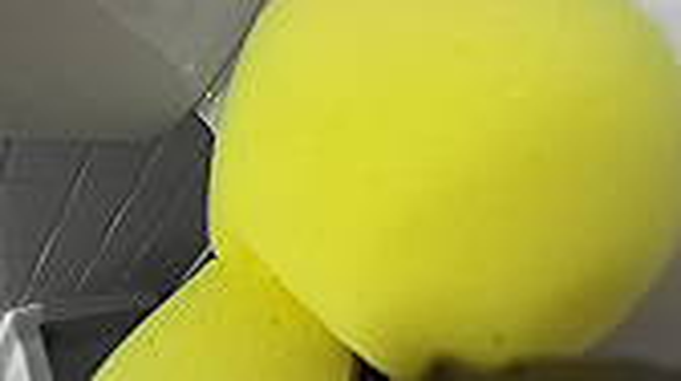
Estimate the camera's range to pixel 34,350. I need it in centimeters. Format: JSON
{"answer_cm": 58.6}
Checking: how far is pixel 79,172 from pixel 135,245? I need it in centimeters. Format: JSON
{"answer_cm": 21.7}
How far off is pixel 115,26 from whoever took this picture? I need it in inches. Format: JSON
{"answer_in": 7.8}
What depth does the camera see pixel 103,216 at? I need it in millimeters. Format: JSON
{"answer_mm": 562}
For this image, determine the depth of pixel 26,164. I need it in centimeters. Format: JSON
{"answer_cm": 43.1}
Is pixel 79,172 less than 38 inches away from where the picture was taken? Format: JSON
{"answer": true}
